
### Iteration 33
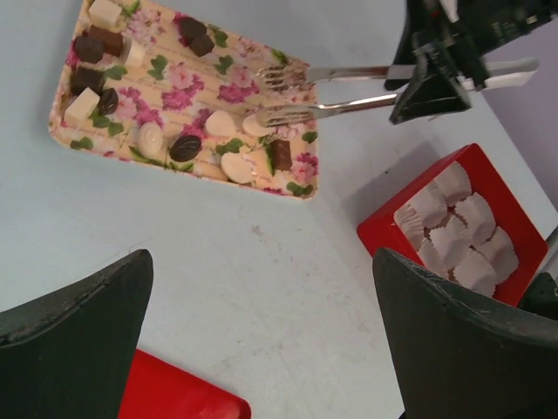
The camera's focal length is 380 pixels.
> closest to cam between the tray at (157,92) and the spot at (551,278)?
the tray at (157,92)
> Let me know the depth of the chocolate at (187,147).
15.7 inches
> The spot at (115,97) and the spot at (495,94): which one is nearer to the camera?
the spot at (115,97)

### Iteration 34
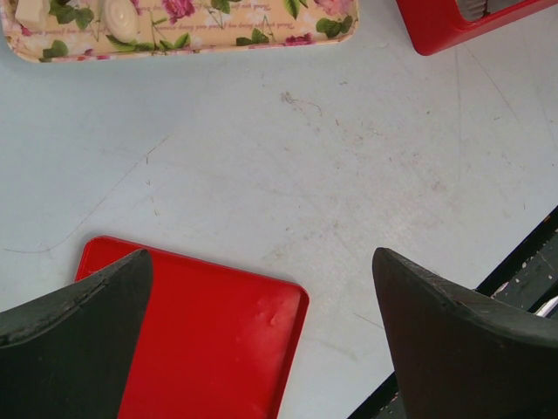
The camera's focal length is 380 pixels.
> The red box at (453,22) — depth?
12.3 inches
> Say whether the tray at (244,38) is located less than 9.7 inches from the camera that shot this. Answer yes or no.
no

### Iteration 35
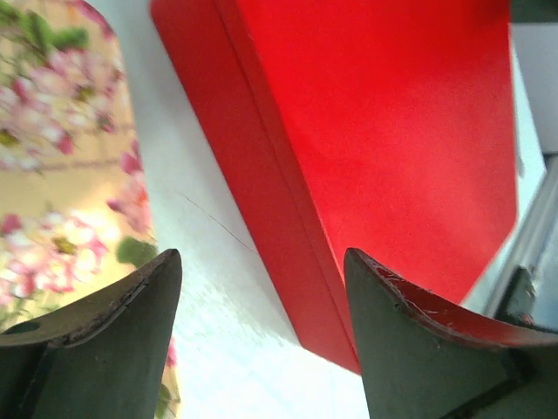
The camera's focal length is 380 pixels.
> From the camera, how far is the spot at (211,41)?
6.4 inches
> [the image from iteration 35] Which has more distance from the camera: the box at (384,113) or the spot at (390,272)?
the box at (384,113)
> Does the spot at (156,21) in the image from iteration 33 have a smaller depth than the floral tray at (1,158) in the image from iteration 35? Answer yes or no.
no
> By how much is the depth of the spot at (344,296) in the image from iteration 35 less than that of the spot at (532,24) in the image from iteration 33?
4.2 inches
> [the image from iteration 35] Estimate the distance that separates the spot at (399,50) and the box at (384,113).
1.4 inches
